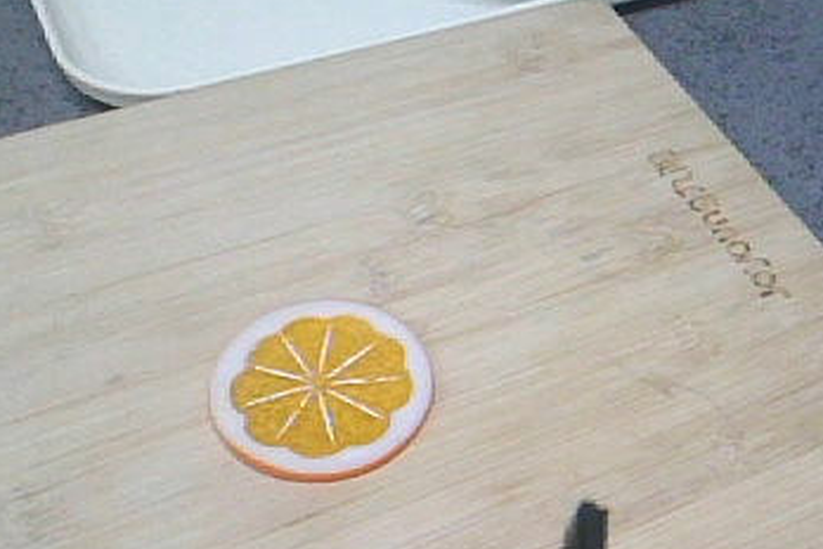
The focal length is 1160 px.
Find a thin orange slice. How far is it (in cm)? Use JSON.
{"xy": [325, 382], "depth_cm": 30.5}
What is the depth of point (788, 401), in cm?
31.6
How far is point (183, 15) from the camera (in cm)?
41.8
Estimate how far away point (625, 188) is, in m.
0.36
